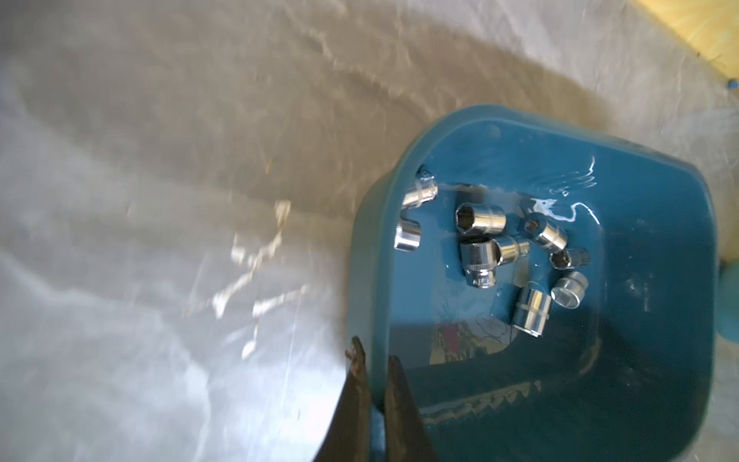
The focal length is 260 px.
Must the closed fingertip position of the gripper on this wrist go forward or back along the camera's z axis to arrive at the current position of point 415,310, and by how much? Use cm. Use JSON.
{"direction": "forward", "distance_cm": 6.8}

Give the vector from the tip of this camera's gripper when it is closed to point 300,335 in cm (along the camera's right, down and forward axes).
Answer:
(-3.9, 0.7, 4.6)

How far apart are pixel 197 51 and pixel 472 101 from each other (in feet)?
0.51

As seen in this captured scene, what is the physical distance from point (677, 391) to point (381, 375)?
24.5 centimetres

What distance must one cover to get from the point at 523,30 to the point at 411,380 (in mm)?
237

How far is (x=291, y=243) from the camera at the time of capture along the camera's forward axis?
0.14 meters

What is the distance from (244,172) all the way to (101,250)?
0.07 metres

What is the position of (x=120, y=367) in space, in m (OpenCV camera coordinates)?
(-0.111, 0.059, 0.114)

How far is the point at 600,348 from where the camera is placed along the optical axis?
218 millimetres

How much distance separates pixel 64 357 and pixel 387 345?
0.14m

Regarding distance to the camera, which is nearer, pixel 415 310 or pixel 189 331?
pixel 189 331

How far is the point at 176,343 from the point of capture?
121 millimetres

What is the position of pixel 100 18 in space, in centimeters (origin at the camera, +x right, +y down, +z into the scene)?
(-10.8, -7.7, 10.3)

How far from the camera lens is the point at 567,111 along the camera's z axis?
205 mm

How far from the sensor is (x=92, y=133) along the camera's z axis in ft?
0.34

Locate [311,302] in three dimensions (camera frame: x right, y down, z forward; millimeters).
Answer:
(-32, 40, 142)

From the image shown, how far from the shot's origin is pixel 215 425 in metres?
0.13

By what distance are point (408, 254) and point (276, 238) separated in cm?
7.8

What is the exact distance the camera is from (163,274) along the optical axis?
117mm

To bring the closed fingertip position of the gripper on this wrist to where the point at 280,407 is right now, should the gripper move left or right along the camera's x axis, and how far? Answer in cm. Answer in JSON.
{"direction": "left", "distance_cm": 5.0}

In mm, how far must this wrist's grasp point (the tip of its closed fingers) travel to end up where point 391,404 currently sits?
27

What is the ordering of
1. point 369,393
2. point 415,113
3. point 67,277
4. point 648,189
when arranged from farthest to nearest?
point 648,189
point 415,113
point 67,277
point 369,393

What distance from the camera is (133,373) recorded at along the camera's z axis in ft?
0.38

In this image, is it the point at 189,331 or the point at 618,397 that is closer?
the point at 189,331

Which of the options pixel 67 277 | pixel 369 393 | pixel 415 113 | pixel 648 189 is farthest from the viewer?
pixel 648 189

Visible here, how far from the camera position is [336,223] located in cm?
14.4

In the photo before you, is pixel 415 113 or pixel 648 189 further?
pixel 648 189
